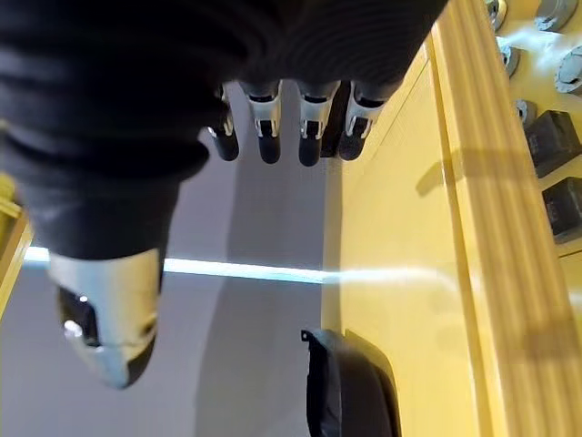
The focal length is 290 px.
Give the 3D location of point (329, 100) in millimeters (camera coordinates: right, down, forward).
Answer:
(23, -58, 128)

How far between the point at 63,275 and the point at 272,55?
0.07m

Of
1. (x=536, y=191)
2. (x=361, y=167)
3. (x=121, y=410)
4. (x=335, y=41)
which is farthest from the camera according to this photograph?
(x=121, y=410)

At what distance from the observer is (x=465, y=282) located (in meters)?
0.16

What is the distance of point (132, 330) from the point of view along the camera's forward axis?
69 millimetres

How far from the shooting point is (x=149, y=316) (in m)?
0.07

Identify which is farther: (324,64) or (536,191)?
(536,191)

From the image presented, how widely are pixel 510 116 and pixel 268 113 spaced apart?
0.568ft

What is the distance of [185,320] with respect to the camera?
24.79 inches

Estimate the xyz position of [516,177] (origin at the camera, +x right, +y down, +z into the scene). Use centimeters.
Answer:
(14.6, -3.4, 17.6)

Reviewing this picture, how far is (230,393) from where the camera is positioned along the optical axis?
0.60 meters

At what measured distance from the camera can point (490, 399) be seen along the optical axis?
0.13 meters

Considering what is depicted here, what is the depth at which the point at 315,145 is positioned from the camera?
16.3 cm

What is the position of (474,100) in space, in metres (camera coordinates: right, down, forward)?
(0.135, -0.090, 0.197)

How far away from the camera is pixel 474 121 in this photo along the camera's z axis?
0.624 feet

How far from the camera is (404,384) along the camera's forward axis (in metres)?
0.20

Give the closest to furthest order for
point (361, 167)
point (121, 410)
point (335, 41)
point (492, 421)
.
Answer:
point (335, 41)
point (492, 421)
point (361, 167)
point (121, 410)

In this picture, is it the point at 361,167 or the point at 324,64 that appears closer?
the point at 324,64

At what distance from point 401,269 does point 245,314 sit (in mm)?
482

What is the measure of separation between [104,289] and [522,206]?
21.2cm

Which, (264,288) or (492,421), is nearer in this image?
(492,421)

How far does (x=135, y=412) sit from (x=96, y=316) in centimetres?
65.3

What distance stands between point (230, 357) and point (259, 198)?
38.0 centimetres
